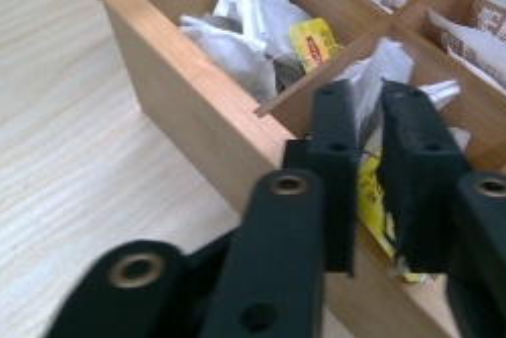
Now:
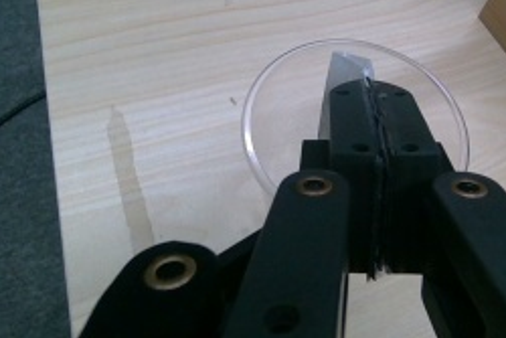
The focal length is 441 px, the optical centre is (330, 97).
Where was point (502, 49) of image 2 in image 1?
[177, 148]
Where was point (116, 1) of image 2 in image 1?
out of view
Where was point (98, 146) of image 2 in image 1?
out of view
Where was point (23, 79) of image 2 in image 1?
out of view
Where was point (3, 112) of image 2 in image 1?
out of view
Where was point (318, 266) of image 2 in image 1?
on the gripper
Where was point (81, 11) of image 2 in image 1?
out of view
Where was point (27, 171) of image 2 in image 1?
out of view
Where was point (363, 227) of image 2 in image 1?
on the gripper
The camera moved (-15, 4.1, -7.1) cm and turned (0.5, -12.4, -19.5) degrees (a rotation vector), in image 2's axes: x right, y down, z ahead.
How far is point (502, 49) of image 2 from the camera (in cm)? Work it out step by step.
Match in image 1: (177, 148)
Lens distortion: small
Without the rotation = (177, 148) rotated by (-0.5, 12.4, 19.5) degrees = (268, 113)
Disparity in x = 268 − 502 = -234 px
Pixels from centre = 268 − 330 = -62 px
Depth = (focal length × move right − pixels from centre × move ahead) / disparity = (441 × (-15) − (-62) × (-7.1)) / (-234) = (-6615 − 440.2) / (-234) = -7055.2 / (-234) = 30.2 cm
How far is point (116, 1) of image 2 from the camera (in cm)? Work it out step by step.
Match in image 1: out of view, so can't triangulate
Depth by eye ≈ 27.6 cm
